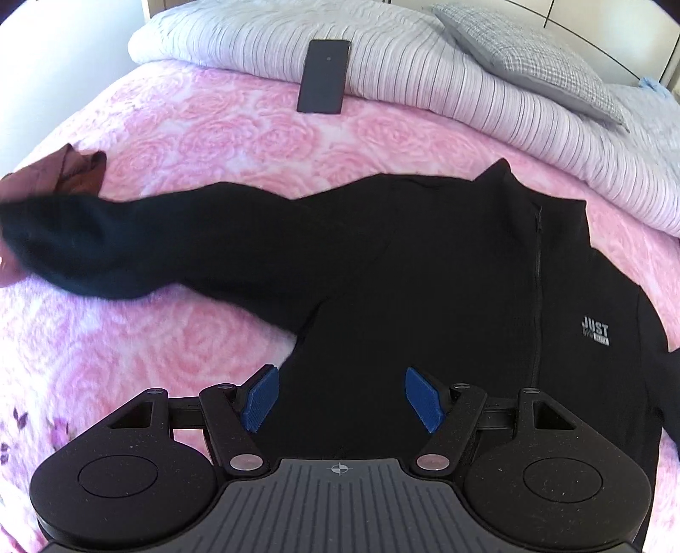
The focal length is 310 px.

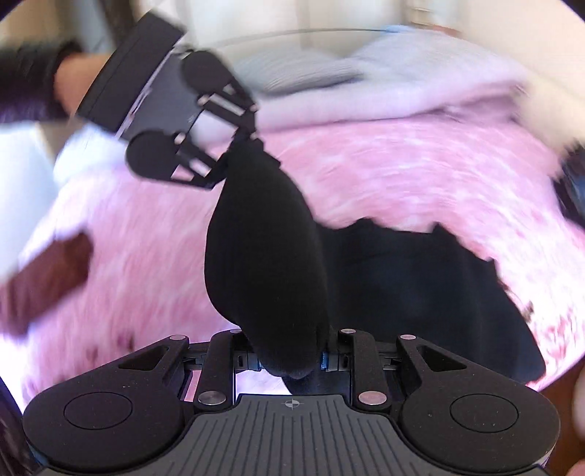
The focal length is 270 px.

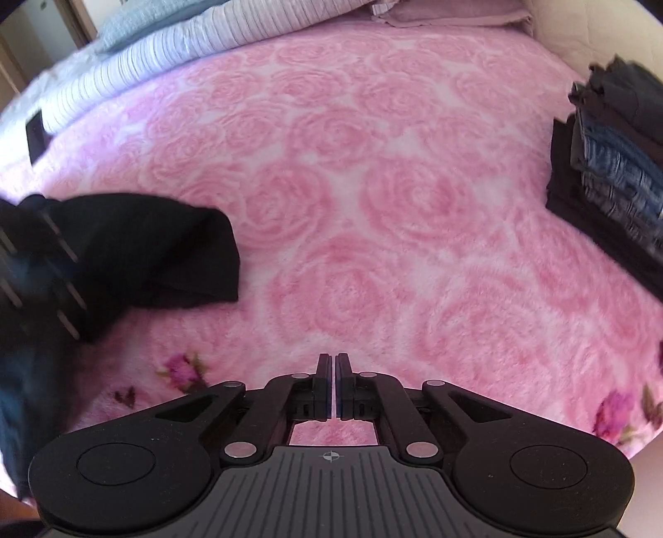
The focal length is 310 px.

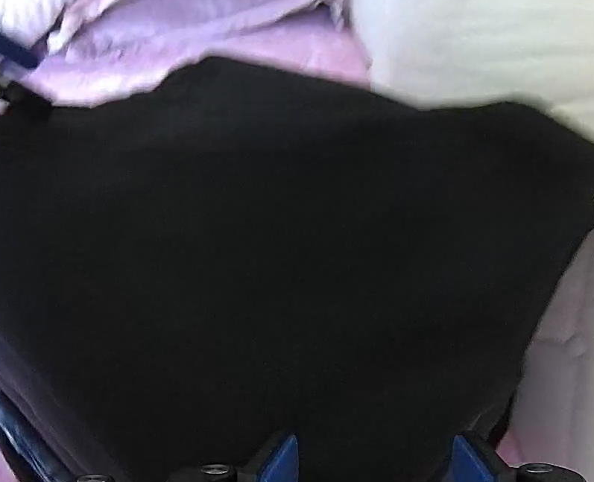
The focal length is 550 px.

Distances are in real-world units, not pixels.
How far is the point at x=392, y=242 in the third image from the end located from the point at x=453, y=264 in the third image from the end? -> The point at x=453, y=264 in the third image from the end lies at a distance from the point at x=392, y=242 in the third image from the end of about 4.3 in.
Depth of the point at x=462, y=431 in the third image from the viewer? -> The distance between the lens and the point at x=462, y=431 in the third image is 2.4 in.
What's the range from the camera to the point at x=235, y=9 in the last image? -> The point at x=235, y=9 in the last image sits 31.4 in from the camera.
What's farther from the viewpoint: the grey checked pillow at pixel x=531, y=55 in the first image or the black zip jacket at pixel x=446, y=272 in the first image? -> Comparing the grey checked pillow at pixel x=531, y=55 in the first image with the black zip jacket at pixel x=446, y=272 in the first image, the object at greater depth is the grey checked pillow.
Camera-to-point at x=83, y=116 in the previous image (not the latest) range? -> From the lens, the point at x=83, y=116 in the previous image (not the latest) is about 20.0 in away.
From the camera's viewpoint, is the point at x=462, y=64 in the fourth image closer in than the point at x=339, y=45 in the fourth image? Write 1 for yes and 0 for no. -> 1
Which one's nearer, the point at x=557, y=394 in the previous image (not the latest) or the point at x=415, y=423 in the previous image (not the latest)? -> Between the point at x=557, y=394 in the previous image (not the latest) and the point at x=415, y=423 in the previous image (not the latest), the one that comes first in depth is the point at x=415, y=423 in the previous image (not the latest).
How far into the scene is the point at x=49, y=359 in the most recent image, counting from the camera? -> Looking through the camera, the point at x=49, y=359 in the most recent image is about 7.6 in away.
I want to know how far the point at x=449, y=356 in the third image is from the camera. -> The estimated depth of the point at x=449, y=356 in the third image from the camera is 10.2 in.
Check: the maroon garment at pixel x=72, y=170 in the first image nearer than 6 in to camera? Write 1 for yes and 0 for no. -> 0
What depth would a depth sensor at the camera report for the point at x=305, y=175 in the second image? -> The camera depth at the point at x=305, y=175 in the second image is 23.6 in.
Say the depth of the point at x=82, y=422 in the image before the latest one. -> The range from the camera to the point at x=82, y=422 in the image before the latest one is 9.6 in.
